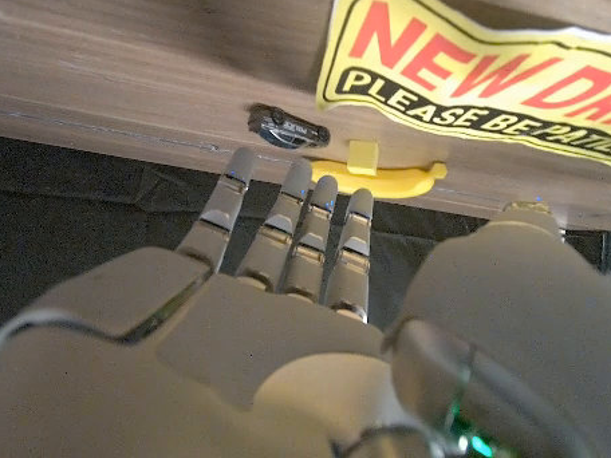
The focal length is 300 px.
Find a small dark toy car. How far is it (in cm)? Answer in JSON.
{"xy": [288, 123], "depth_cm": 24.3}
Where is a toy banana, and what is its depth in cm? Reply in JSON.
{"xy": [409, 178], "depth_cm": 35.8}
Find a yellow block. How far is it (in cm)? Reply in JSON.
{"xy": [361, 157], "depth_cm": 29.1}
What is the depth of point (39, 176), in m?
0.64
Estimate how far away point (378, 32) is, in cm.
13.5
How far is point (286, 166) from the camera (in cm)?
47.4
